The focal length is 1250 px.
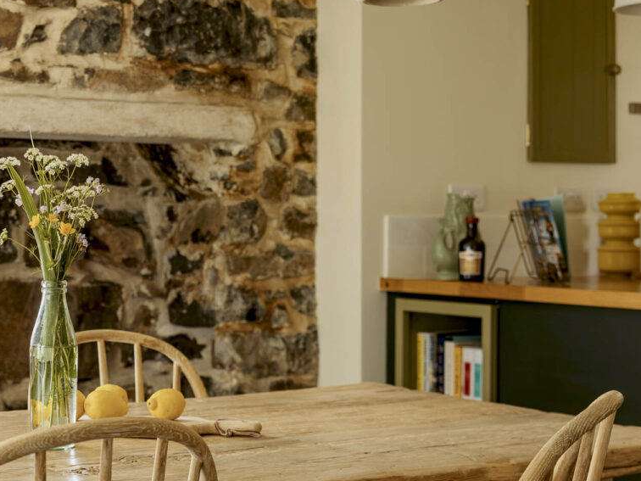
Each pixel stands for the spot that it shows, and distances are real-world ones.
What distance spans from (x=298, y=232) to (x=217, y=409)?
1791 mm

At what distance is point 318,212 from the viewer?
435cm

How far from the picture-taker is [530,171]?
14.7ft

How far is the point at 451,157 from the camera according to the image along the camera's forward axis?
14.1 feet

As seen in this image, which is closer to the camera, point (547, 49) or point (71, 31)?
point (71, 31)

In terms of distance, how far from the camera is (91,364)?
4.24 metres

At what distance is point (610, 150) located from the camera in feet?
15.4

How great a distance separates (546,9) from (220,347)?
5.38 feet

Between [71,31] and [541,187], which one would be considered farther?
[541,187]

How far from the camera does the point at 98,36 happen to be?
3864mm

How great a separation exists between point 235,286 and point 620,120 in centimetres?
159

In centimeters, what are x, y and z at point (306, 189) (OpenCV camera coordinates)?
(-5, -17, 433)

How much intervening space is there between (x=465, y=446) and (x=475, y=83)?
2369 millimetres

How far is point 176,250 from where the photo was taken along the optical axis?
4267mm

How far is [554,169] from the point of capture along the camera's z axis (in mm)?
4559

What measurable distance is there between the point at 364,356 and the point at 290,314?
0.32 m

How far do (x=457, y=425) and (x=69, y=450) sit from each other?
766 mm

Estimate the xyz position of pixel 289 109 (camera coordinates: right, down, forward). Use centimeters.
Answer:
(-11, -44, 427)

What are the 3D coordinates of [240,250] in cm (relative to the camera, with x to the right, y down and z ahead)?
(-27, 3, 422)

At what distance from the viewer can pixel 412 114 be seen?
4.22 m
